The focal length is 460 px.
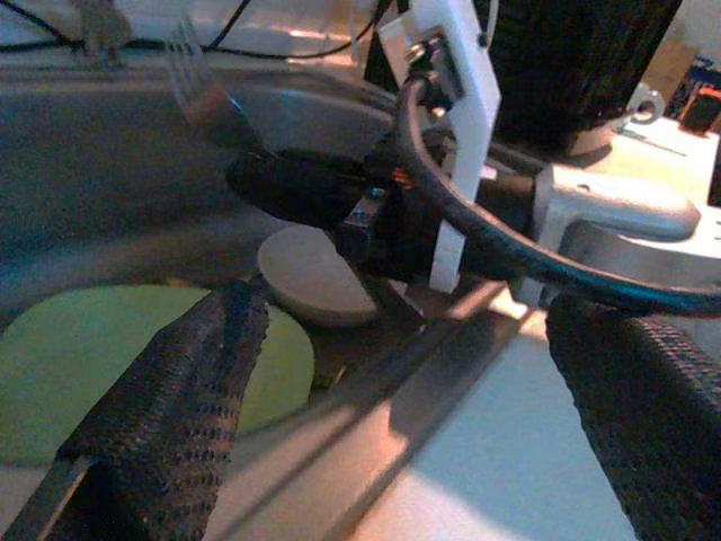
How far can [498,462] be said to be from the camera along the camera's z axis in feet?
0.55

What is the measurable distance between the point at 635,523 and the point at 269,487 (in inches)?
4.02

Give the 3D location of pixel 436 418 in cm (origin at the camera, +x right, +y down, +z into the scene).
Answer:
(2.7, 5.7, 17.6)

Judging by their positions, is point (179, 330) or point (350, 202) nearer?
point (179, 330)

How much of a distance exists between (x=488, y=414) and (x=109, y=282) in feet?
1.22

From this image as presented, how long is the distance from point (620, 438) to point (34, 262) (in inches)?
17.69

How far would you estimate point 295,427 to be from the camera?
158 millimetres

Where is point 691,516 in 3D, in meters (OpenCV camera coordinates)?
(0.043, 0.032, 0.059)

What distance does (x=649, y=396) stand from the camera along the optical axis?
67 millimetres

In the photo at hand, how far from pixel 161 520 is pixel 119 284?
16.32 inches

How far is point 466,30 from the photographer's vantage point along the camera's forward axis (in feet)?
0.47

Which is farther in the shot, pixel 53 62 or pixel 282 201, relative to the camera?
pixel 53 62

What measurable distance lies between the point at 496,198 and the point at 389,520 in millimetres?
125

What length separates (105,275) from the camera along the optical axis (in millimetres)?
419

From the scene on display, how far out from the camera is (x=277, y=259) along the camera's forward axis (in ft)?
1.58

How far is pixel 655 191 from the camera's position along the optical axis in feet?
0.57

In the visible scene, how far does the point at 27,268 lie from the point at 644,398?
0.45 metres

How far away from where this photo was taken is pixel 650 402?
67mm

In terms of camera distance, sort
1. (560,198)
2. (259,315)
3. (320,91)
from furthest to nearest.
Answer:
1. (320,91)
2. (560,198)
3. (259,315)

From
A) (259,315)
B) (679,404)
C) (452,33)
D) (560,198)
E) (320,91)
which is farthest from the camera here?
(320,91)

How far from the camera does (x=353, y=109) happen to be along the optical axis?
1.750 feet

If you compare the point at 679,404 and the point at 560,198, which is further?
the point at 560,198

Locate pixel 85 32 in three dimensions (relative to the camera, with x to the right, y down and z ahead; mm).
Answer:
(-238, -204, 379)
